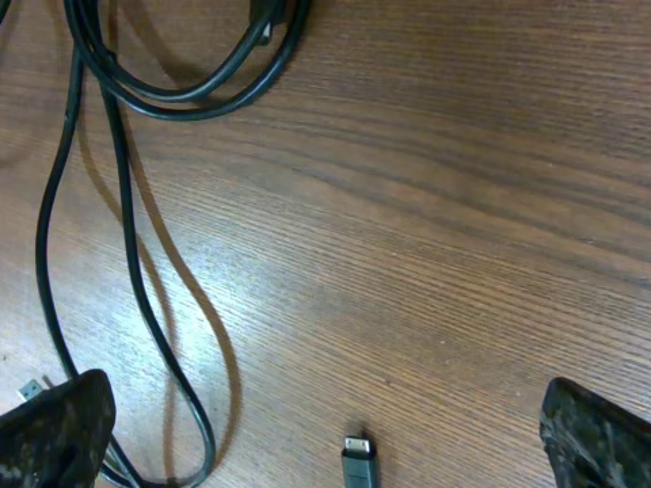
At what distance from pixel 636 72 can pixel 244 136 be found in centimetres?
15.0

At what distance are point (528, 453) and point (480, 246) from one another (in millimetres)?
81

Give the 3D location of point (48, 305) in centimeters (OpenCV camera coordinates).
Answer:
(-18.0, 4.0, 28.7)

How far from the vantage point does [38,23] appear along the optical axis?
258mm

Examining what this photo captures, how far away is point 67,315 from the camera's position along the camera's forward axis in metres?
0.290

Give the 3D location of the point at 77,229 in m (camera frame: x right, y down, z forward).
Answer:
(-0.152, -0.009, 0.271)

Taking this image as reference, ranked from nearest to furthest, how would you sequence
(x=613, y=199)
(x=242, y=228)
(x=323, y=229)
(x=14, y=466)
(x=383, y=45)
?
(x=14, y=466)
(x=613, y=199)
(x=383, y=45)
(x=323, y=229)
(x=242, y=228)

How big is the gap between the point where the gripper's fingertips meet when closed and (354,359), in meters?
0.101

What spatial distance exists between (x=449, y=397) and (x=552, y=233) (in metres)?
0.076

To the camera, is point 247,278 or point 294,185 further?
point 247,278

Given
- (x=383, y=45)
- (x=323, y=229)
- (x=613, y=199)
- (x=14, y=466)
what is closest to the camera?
(x=14, y=466)

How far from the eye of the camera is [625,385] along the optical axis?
14.6 cm

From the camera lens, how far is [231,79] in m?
0.200

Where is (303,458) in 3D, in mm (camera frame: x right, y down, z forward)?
(-11, 106, 217)

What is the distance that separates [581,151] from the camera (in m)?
0.142

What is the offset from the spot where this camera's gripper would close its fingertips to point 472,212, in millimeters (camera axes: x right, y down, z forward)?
(53, -46, 66)

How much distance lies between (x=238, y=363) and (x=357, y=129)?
13.2 cm

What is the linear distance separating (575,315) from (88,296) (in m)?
0.266

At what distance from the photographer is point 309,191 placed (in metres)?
0.191

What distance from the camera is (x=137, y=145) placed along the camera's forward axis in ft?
0.772

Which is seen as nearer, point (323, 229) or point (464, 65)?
point (464, 65)

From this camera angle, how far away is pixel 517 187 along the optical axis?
0.152 meters

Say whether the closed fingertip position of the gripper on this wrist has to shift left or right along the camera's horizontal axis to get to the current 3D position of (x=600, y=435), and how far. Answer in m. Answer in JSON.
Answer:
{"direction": "right", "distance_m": 0.047}

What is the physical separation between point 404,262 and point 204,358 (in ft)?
0.416

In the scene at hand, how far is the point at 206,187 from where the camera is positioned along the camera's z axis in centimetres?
21.8

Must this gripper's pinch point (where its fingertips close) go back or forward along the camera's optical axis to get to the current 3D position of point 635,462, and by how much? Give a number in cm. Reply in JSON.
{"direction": "back", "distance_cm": 2.7}

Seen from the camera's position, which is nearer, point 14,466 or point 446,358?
point 14,466
